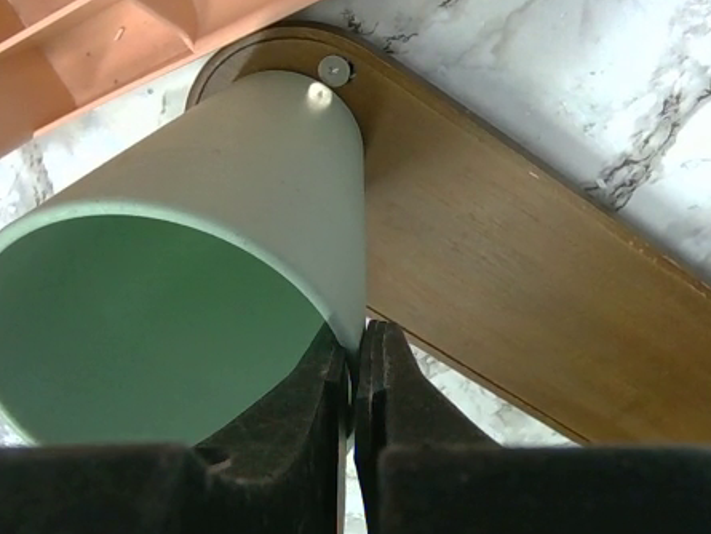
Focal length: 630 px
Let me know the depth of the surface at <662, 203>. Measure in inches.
~9.9 in

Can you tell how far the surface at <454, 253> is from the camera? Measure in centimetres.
~25.5 cm

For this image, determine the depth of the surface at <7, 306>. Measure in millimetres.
~143 mm

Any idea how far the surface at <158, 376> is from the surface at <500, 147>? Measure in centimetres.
~13.9 cm

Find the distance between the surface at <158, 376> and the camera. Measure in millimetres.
~178 mm

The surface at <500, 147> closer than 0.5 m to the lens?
yes

